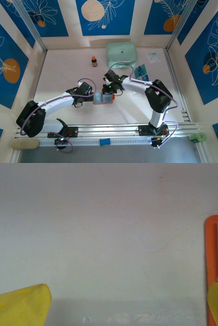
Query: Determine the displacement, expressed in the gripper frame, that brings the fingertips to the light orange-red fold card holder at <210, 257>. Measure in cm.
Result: To land the fingertips on the light orange-red fold card holder at <210, 257>, translate the gripper 6.5 cm right, 0.1 cm up and 3.5 cm forward.
